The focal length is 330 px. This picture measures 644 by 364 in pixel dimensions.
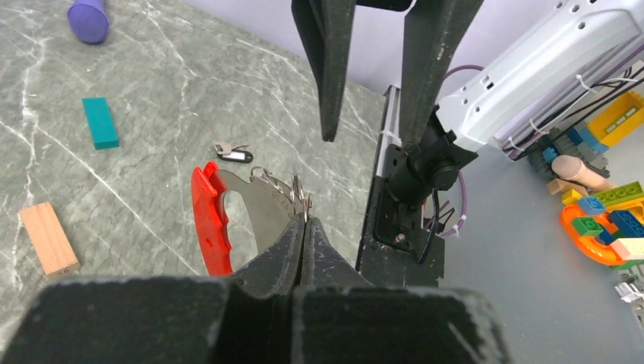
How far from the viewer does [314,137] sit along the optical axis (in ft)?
1.735

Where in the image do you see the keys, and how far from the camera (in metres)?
[232,154], 0.451 metres

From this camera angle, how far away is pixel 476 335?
31mm

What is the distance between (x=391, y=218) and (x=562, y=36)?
0.282m

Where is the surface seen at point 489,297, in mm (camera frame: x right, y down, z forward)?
(239, 161, 462)

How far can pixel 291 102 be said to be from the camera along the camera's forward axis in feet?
1.836

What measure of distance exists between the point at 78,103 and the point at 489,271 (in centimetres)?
61.6

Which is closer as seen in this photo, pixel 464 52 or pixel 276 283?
pixel 276 283

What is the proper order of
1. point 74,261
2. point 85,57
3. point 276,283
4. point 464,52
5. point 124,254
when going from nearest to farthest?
point 276,283
point 74,261
point 124,254
point 85,57
point 464,52

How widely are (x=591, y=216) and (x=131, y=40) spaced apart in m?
0.866

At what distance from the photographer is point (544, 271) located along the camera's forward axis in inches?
21.12

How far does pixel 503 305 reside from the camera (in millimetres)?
463

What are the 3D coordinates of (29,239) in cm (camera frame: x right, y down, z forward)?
(-27.9, 5.3, 31.0)

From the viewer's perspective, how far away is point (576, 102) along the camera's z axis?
0.596 meters

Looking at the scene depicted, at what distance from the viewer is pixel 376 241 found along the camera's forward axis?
45.0 centimetres

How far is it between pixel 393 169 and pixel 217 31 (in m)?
0.411

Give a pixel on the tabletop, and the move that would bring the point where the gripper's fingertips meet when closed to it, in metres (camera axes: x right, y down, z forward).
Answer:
(152, 91), offset (-0.237, -0.151, 0.319)

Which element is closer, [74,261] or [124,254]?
[74,261]

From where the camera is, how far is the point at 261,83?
1.844 feet
